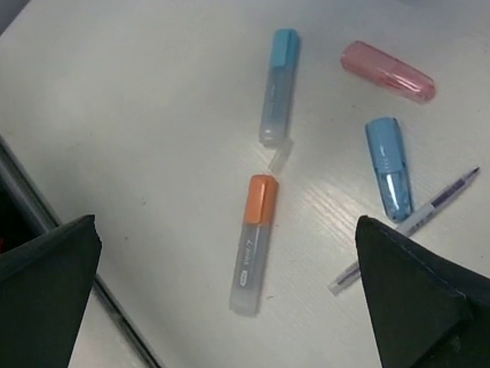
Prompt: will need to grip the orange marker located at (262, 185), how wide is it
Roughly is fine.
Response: About 25 millimeters.

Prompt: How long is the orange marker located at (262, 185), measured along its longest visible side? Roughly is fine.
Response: It measures roughly 119 millimeters.

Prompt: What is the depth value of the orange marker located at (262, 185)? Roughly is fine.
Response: I'd estimate 392 millimeters.

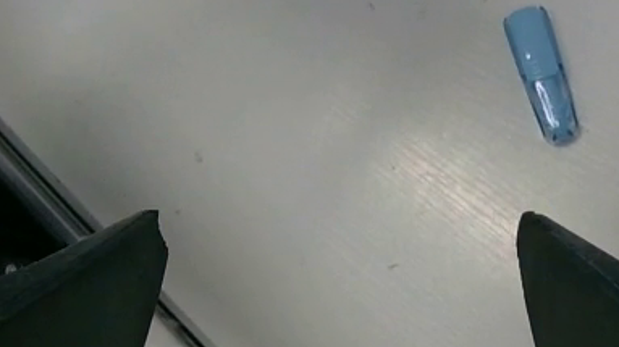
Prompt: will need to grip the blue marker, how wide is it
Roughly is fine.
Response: About 23 millimeters.

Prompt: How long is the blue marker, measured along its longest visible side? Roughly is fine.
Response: It measures roughly 84 millimeters.

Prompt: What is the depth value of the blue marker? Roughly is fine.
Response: I'd estimate 372 millimeters.

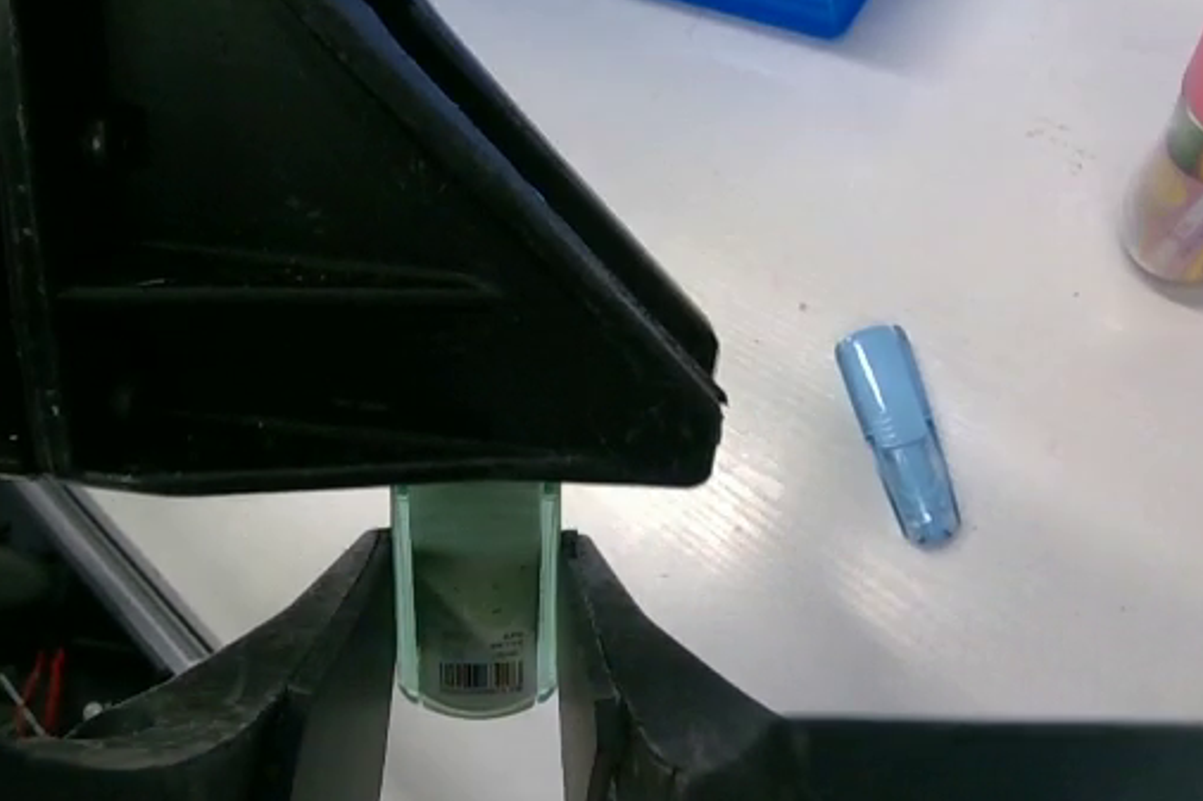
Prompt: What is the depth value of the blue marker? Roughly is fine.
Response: I'd estimate 351 millimeters.

